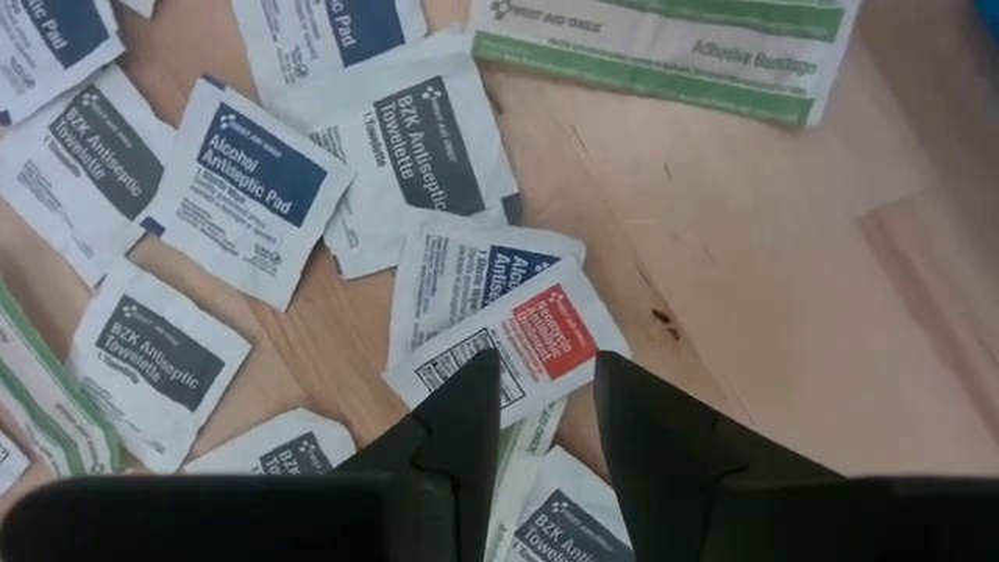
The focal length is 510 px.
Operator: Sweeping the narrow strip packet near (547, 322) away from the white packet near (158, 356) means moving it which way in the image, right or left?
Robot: right
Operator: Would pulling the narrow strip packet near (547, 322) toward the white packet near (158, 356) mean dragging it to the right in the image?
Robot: no
